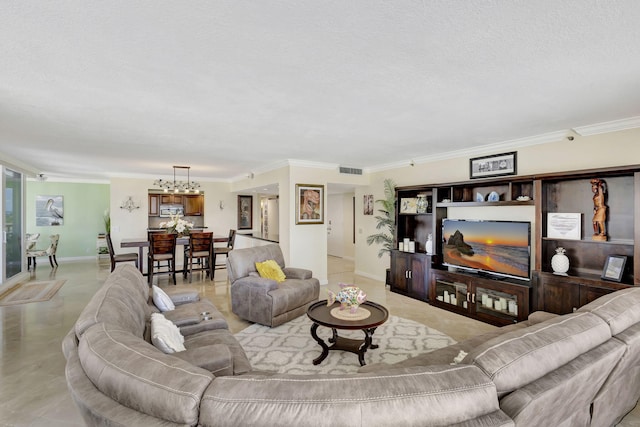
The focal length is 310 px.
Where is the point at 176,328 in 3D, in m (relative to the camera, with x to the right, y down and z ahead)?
(-1.14, 0.91, 2.44)

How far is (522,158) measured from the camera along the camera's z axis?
4277mm

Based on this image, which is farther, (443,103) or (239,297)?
(239,297)

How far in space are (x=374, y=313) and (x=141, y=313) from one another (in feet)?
7.25

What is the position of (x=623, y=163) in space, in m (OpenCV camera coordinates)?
(3.32, -0.55, 3.37)

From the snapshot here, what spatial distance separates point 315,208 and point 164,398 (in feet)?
17.4

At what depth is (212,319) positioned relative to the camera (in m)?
2.90

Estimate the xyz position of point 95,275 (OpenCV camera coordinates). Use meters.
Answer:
(-5.28, 1.46, 7.24)

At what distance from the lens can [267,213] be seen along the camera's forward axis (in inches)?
498

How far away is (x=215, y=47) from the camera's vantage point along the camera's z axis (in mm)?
1865

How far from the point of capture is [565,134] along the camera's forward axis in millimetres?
3805

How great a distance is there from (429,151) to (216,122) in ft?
11.2

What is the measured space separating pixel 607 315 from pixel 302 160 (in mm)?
4852

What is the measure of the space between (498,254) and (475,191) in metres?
1.09

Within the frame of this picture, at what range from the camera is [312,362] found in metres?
3.12

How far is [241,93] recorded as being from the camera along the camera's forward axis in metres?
2.62

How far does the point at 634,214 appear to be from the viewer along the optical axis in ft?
10.3

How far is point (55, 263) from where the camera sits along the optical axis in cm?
820

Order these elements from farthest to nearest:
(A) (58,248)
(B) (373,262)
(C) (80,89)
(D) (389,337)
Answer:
(A) (58,248) > (B) (373,262) > (D) (389,337) > (C) (80,89)

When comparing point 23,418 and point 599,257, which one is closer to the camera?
point 23,418

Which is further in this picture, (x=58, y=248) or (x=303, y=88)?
(x=58, y=248)

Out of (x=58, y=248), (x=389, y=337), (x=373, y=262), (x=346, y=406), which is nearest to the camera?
(x=346, y=406)

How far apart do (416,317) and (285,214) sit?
309 cm
